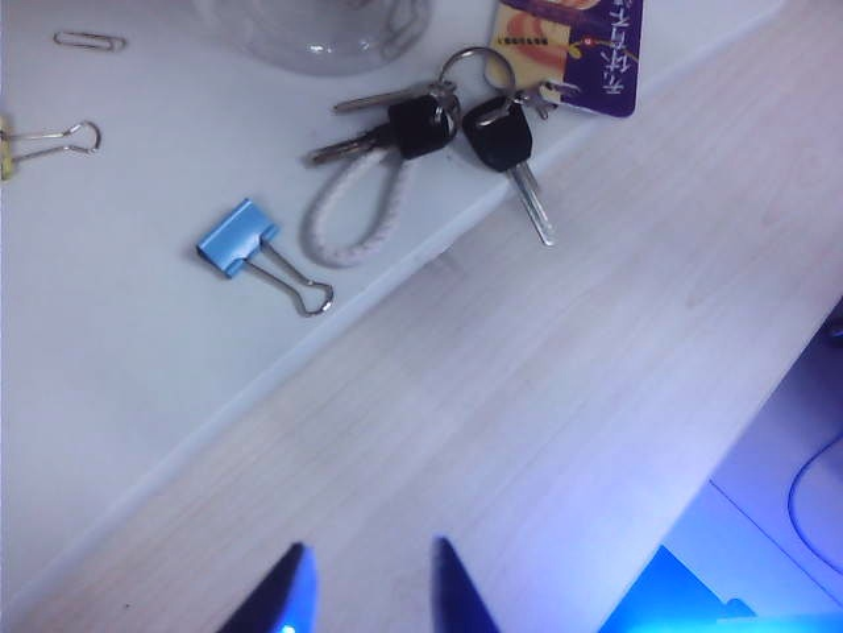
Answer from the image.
Quick sanity check: is the printed card @ <569, 40> closer than 10 cm to the end effector tips? Reply YES or NO.
NO
What is the lateral distance, with direction, from the gripper tips to the blue binder clip @ <239, 238>?
Left: 6.0 cm
How far is the blue binder clip @ <239, 238> in front of your fingers, counting only the gripper's forward direction?
13.2 cm
